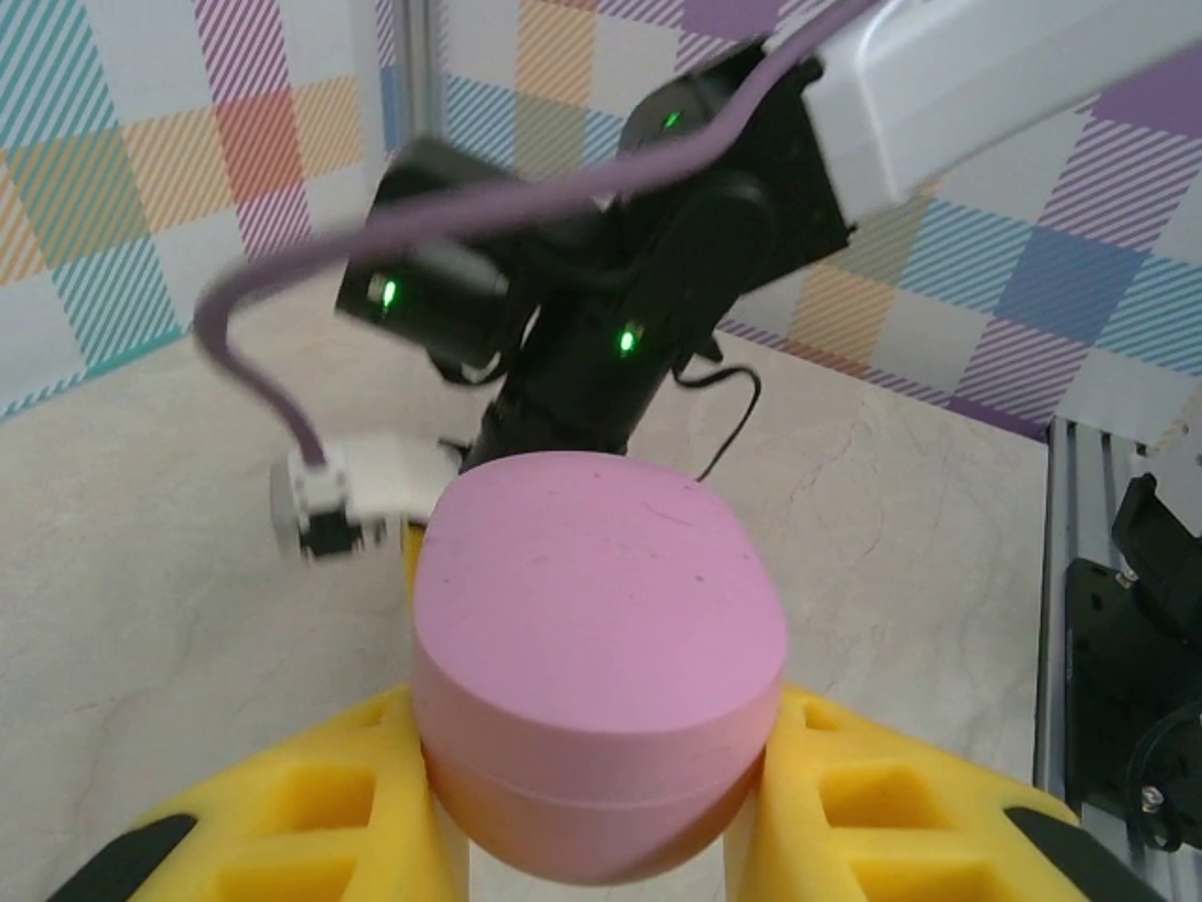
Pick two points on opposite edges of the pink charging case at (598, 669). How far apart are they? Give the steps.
Actual size ≈ 3.4 cm
Edge pixels: (416, 662), (780, 676)
Size in the image = √((780 − 416)² + (676 − 662)²) = 364 px
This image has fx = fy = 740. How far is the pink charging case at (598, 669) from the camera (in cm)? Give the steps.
Distance from the camera = focal length × actual size ÷ size in the image = 740 × 3.4 ÷ 364 = 6.9 cm
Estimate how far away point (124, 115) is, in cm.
56.9
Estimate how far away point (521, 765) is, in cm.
6.4
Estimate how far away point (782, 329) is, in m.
0.787
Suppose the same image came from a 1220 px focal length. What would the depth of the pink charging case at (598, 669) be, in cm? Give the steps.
Distance from the camera = focal length × actual size ÷ size in the image = 1220 × 3.4 ÷ 364 = 11.4 cm
